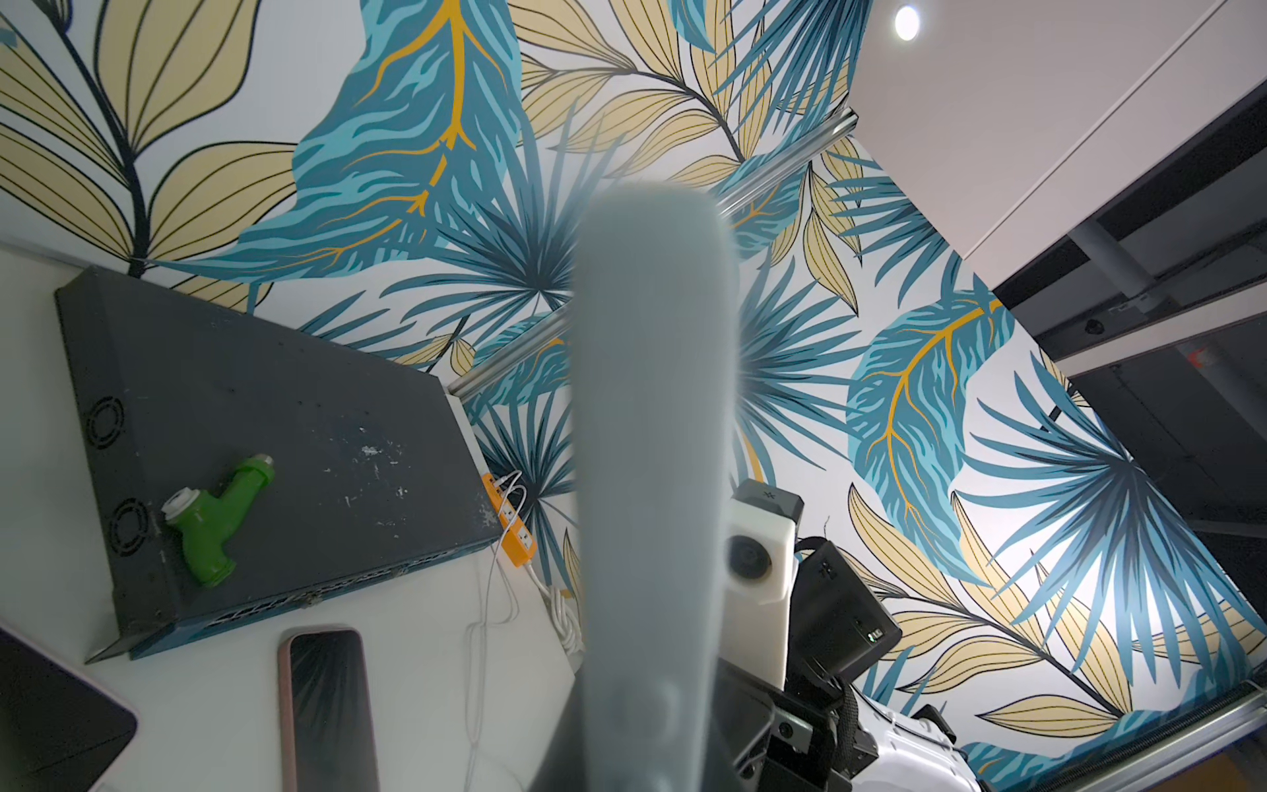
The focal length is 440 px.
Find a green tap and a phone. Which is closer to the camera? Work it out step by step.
Green tap: at (204, 515), depth ~ 31.3 cm
Phone: at (327, 727), depth ~ 36.6 cm
Depths: 31.3 < 36.6
Answer: green tap
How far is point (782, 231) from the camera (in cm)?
87.0
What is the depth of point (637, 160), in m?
0.69
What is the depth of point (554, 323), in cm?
93.0
